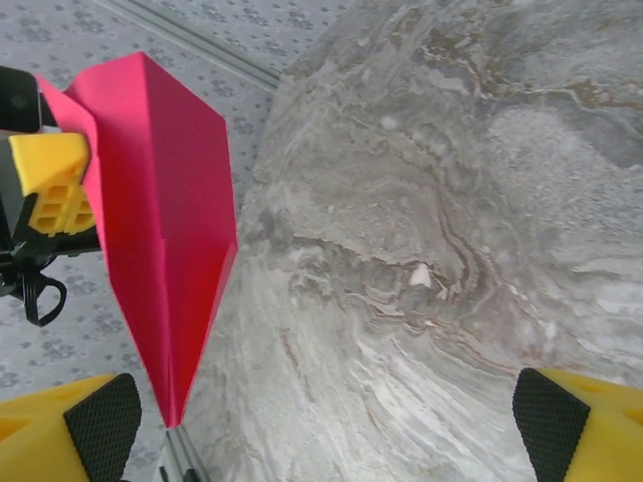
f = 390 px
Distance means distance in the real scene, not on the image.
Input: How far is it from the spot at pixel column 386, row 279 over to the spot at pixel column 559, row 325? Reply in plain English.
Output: Around 0.147 metres, point to point.
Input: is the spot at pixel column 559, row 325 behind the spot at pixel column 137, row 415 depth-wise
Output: Yes.
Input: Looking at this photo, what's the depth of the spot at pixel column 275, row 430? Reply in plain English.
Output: Close to 0.410 metres.
